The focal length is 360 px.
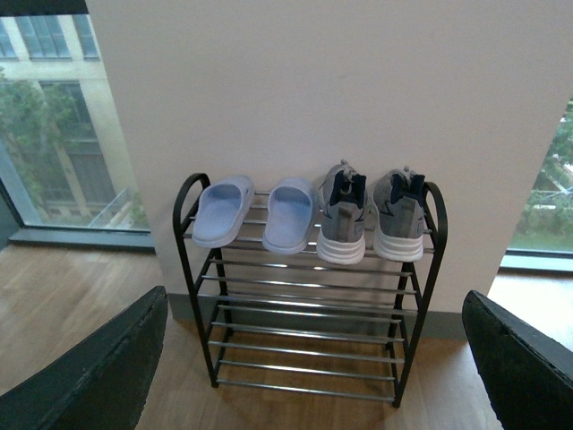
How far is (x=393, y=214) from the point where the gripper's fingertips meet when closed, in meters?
0.53

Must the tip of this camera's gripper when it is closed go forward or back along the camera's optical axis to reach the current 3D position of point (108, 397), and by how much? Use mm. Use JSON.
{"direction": "back", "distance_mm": 28}

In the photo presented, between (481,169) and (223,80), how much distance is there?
1.666 ft

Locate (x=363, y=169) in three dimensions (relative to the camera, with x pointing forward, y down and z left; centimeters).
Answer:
(66.8, -9.3, -14.3)

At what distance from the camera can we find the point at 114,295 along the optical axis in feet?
4.53

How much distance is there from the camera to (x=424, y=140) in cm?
64.3

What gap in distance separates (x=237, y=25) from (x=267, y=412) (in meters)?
0.90

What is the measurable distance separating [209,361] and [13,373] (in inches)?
28.91

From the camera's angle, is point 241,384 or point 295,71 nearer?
point 295,71

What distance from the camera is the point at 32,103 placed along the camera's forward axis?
1.26 meters

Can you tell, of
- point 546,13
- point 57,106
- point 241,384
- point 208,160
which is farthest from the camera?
point 57,106

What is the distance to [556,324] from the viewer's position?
1.06m

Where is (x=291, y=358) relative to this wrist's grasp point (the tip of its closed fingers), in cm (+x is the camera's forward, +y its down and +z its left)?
(94.8, 38.8, -0.6)

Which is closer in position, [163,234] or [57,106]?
[163,234]

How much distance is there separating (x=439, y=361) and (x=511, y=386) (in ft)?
3.50

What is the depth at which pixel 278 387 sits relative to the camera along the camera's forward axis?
3.163 feet

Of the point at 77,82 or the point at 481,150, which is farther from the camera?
the point at 77,82

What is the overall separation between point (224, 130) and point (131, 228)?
106.1cm

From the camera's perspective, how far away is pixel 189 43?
630mm

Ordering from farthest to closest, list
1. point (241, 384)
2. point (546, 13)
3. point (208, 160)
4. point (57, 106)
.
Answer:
1. point (57, 106)
2. point (241, 384)
3. point (208, 160)
4. point (546, 13)

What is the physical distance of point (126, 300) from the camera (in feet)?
4.45

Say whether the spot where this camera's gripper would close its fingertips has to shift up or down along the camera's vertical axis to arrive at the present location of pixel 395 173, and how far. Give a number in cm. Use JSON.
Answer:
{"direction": "up", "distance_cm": 10.7}

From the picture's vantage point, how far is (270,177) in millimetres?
709

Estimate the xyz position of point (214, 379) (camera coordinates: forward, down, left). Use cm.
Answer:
(98.2, 44.3, 20.0)

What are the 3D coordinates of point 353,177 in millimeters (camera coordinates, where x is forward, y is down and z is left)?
(623, -72, -116)

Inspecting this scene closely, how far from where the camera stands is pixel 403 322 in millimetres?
923

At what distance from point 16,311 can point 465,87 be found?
1637mm
